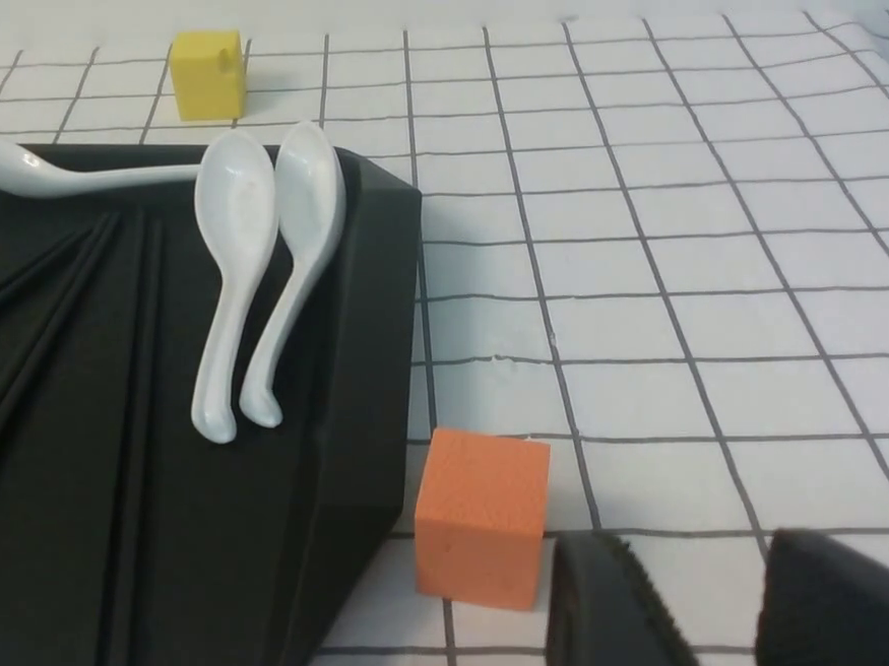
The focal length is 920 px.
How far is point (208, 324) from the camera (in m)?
0.41
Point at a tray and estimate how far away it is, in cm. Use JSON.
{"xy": [353, 335], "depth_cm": 35.5}
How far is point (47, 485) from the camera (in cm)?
34.5
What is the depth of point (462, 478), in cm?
28.1
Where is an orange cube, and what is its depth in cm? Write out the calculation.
Location: (480, 517)
Opposite edges: (470, 603), (488, 435)
Span in pixels = sqrt((488 - 470)^2 + (603 - 435)^2) = 169 px
Real span: about 5.4 cm
Depth = focal length * real span / span in pixels = 920 * 5.4 / 169 = 29.4 cm
